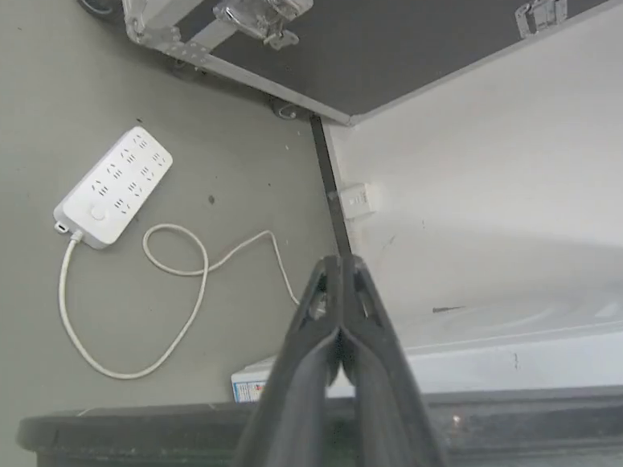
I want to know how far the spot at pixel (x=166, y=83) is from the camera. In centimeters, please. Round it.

Depth: 88 centimeters.

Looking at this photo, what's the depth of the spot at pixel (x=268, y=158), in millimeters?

The spot at pixel (x=268, y=158) sits about 1082 millimeters away.

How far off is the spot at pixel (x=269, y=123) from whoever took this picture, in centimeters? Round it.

Roughly 113 centimeters.

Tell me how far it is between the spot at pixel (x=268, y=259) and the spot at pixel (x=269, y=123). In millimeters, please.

I get 408 millimeters.

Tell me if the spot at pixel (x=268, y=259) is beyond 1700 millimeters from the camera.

no

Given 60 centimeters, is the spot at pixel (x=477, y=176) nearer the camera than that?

no

